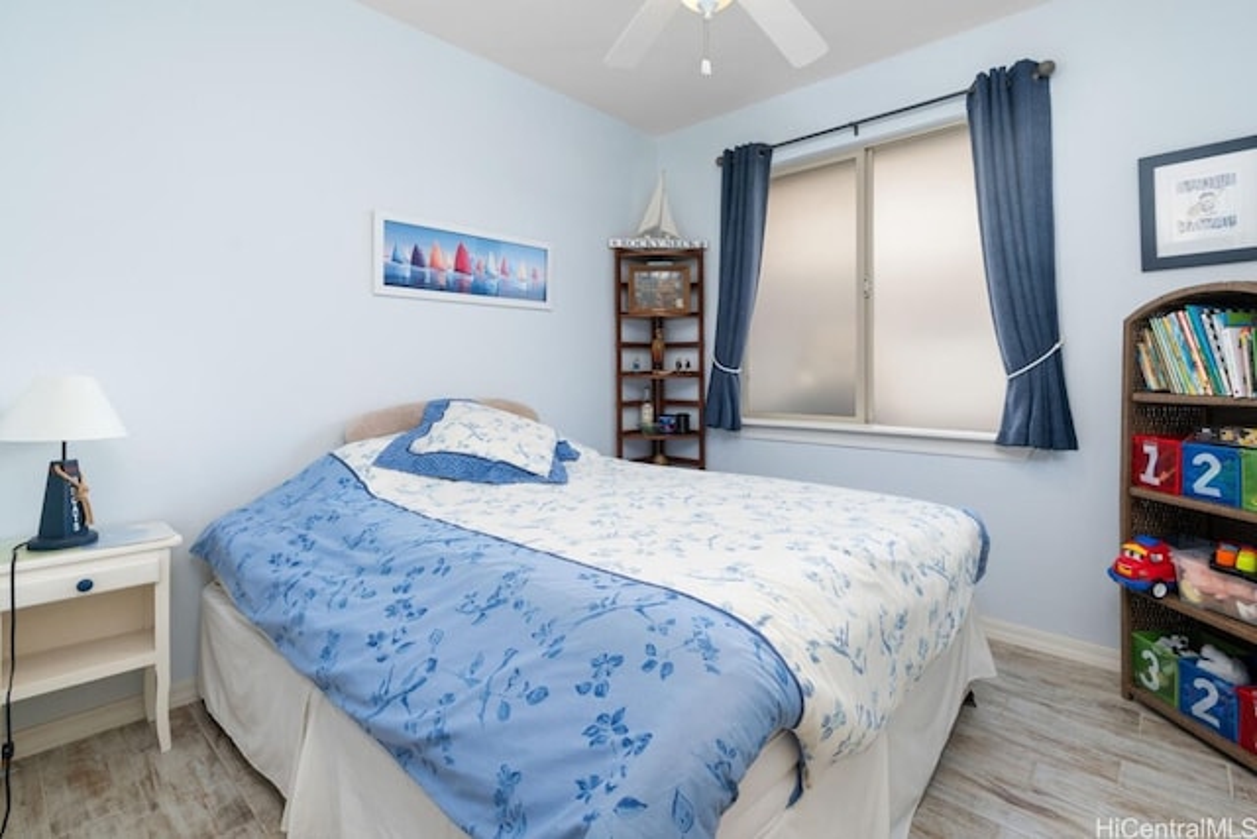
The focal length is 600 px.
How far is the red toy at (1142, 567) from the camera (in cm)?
202.3
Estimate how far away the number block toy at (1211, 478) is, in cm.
190.0
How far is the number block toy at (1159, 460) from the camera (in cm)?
206.8
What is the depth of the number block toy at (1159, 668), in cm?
203.7
